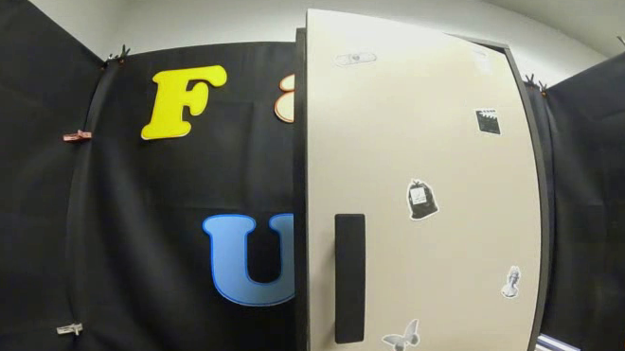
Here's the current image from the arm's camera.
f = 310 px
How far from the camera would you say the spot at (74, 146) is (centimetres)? ~79.6 cm
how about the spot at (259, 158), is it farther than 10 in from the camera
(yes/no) yes
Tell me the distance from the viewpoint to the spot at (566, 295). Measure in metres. ~0.837 m
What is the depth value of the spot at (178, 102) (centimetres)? ~93.5 cm
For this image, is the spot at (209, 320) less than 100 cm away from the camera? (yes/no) yes
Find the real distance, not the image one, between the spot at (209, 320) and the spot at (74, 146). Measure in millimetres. ~800 mm
